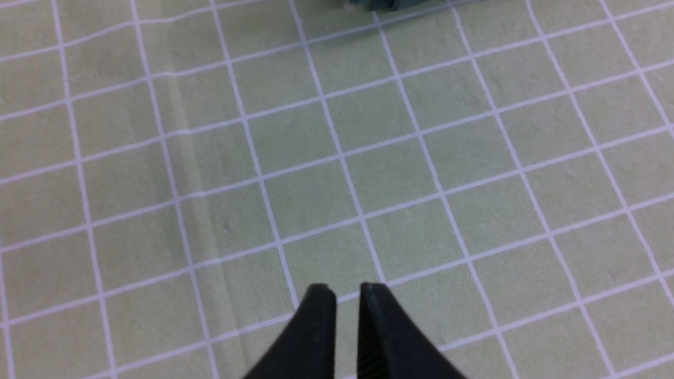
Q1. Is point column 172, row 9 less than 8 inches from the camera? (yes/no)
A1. No

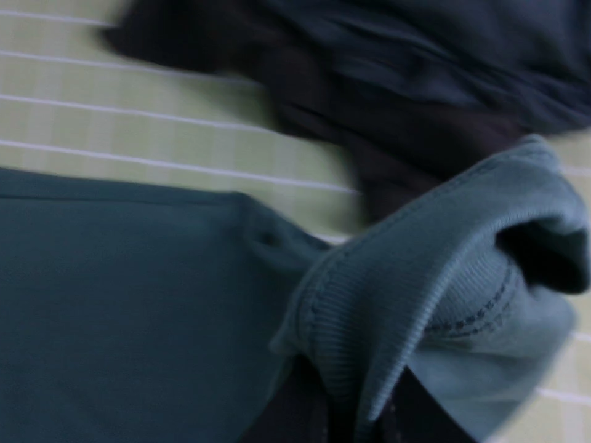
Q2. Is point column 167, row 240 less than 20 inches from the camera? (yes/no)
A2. Yes

